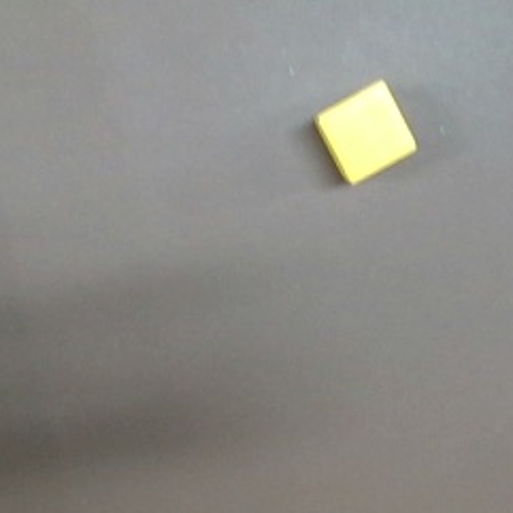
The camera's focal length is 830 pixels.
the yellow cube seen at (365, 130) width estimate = 5.2 cm
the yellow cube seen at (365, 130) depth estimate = 54.7 cm
